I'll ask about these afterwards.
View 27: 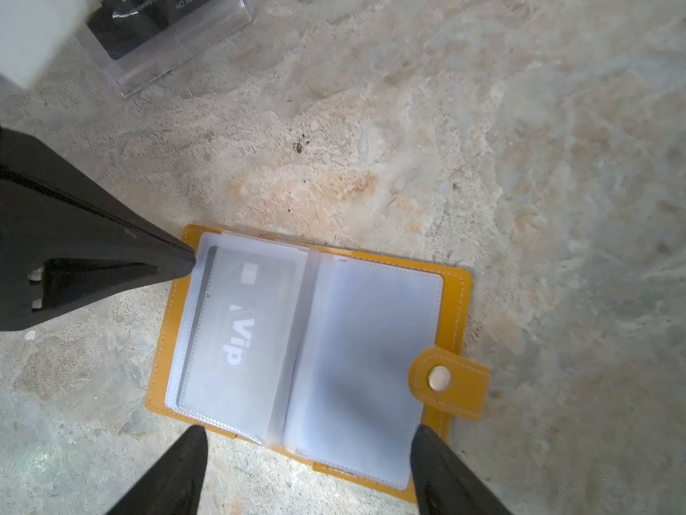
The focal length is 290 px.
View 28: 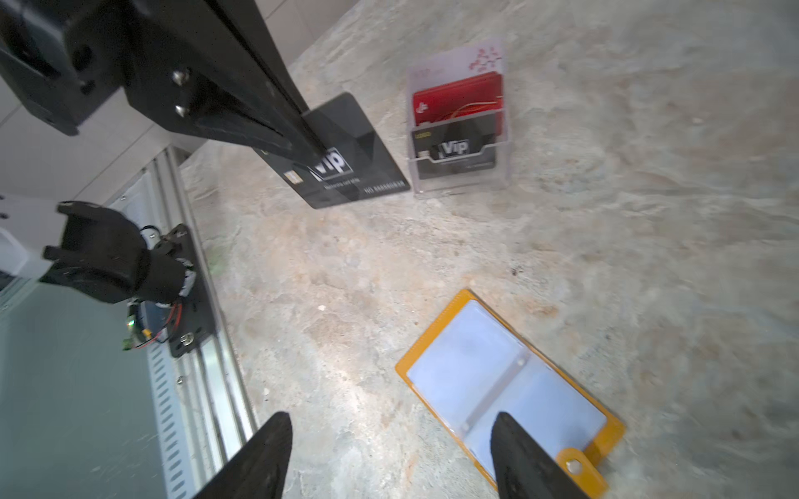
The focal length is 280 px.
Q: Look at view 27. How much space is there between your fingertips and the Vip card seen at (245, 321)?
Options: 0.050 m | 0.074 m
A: 0.074 m
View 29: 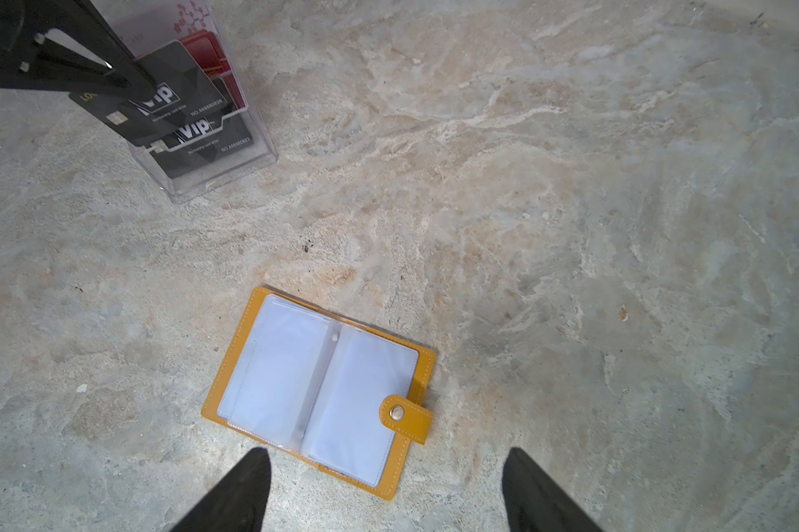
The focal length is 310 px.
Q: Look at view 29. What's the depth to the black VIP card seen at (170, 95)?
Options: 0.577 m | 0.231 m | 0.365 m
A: 0.231 m
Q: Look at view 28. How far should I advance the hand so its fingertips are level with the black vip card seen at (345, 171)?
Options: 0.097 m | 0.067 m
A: 0.097 m
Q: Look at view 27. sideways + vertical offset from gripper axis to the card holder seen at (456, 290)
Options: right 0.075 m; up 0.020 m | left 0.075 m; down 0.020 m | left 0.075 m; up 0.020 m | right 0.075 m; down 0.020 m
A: right 0.075 m; up 0.020 m
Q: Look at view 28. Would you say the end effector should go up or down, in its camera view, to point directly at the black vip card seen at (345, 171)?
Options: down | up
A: up
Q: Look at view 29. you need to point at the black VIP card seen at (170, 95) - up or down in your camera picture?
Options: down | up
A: up
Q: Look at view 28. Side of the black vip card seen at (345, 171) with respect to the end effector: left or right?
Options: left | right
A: left
